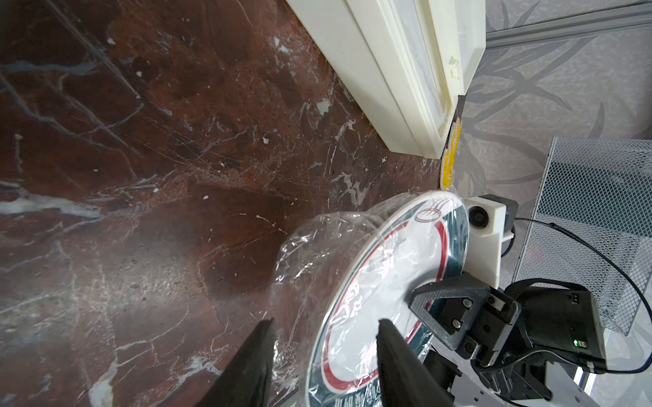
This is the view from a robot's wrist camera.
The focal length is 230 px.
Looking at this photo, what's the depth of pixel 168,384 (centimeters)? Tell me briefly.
Looks like 17.6 cm.
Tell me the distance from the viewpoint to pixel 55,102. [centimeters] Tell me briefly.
About 10.7 cm from the camera.
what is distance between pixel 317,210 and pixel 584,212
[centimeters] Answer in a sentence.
It comes to 60.2 cm.
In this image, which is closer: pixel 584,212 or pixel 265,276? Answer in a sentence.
It looks like pixel 265,276 is nearer.
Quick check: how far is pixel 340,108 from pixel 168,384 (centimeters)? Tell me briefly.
Around 28.1 cm.
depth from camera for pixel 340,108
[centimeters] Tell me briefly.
25.7 cm from the camera.
